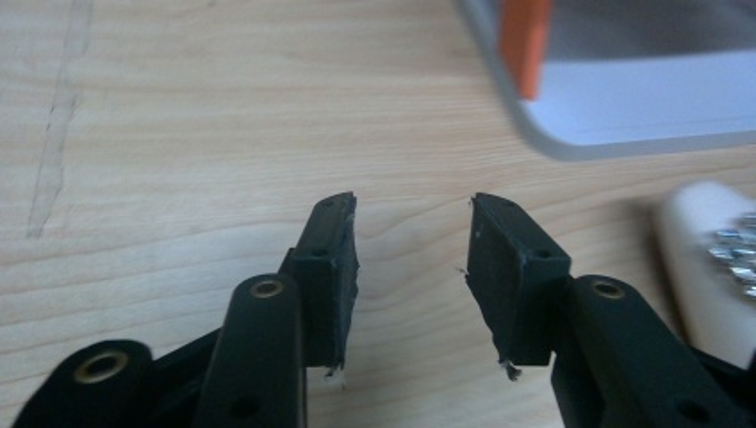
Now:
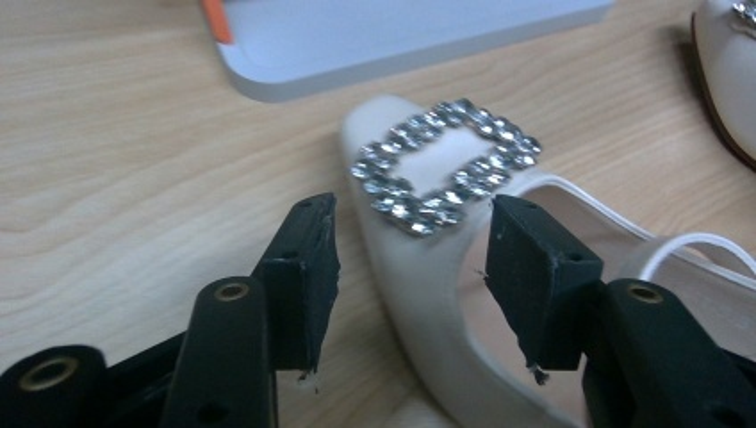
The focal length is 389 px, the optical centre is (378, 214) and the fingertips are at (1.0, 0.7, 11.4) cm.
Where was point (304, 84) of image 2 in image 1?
[597, 150]
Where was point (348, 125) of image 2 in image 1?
[680, 202]
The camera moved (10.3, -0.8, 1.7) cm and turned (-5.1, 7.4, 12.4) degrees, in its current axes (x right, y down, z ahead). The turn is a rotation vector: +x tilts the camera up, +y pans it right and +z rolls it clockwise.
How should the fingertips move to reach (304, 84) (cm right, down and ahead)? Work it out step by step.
In image 1: (597, 150)
Lens distortion: small
Without the rotation = (597, 150) rotated by (5.1, -7.4, -12.4) degrees = (518, 80)
Shift in x = 518 - 304 = 214 px
Pixels from centre = 518 - 378 = 140 px
Depth = (focal length * move right - pixels from centre * move ahead) / shift = (389 * 10.3 - 140 * 1.7) / 214 = (4006.7 - 238) / 214 = 3768.7 / 214 = 17.6 cm
Right of the camera = (x - centre x) * depth / focal length = (304 - 378) * 17.6 / 389 = -3.3 cm
Down from the camera = (y - centre y) * depth / focal length = (84 - 214) * 17.6 / 389 = -5.9 cm
From the fingertips = (right, down, depth) - fingertips = (-3.3, -5.9, 17.6) - (1.0, 0.7, 11.4) = (-4.3, -6.6, 6.2) cm
Between the fingers? no
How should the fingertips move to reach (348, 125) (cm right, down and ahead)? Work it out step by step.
In image 1: (680, 202)
Lens distortion: small
Without the rotation = (680, 202) rotated by (5.1, -7.4, -12.4) degrees = (598, 115)
Shift in x = 598 - 348 = 250 px
Pixels from centre = 598 - 378 = 220 px
Depth = (focal length * move right - pixels from centre * move ahead) / shift = (389 * 10.3 - 220 * 1.7) / 250 = (4006.7 - 374) / 250 = 3632.7 / 250 = 14.5 cm
Right of the camera = (x - centre x) * depth / focal length = (348 - 378) * 14.5 / 389 = -1.1 cm
Down from the camera = (y - centre y) * depth / focal length = (125 - 214) * 14.5 / 389 = -3.3 cm
From the fingertips = (right, down, depth) - fingertips = (-1.1, -3.3, 14.5) - (1.0, 0.7, 11.4) = (-2.1, -4.0, 3.1) cm
Between the fingers? no
